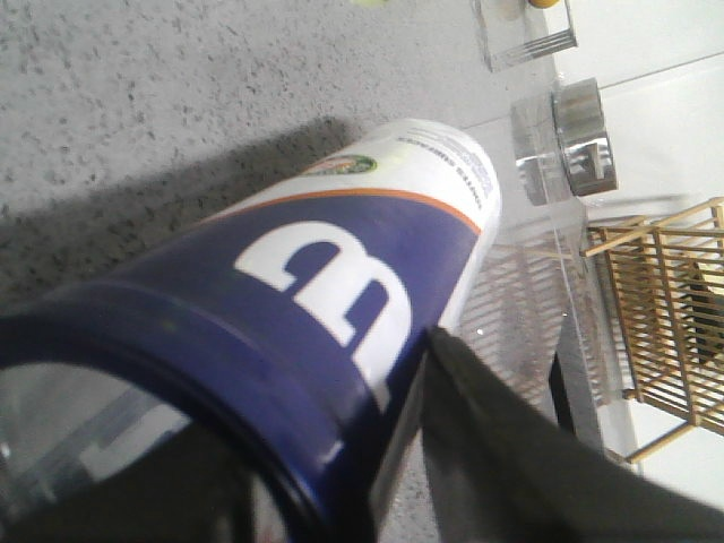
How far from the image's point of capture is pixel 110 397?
0.346 ft

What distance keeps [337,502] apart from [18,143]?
111 millimetres

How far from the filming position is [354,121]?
294mm

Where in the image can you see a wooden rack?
[668, 317]

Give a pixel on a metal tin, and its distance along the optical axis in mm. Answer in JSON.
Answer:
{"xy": [583, 136], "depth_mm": 1049}

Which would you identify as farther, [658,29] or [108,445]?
[658,29]

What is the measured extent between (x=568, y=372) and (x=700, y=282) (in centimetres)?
41.1

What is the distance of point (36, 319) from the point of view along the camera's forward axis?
75mm

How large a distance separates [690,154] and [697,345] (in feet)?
1.386

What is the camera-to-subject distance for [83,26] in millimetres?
152

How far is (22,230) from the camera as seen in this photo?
127mm

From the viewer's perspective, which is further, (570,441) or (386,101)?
(386,101)

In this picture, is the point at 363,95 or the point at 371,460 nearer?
the point at 371,460

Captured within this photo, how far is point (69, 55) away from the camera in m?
0.147

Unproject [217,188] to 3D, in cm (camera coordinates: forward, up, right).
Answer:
(18.9, 2.0, -4.9)

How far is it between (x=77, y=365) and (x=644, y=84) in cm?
137.7

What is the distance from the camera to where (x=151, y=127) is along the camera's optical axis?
0.167 m

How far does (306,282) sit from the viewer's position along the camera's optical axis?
0.097 m

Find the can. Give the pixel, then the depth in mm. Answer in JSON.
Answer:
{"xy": [338, 283], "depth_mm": 101}

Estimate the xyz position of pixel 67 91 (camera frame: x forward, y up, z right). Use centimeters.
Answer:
(14.4, 4.0, -7.6)
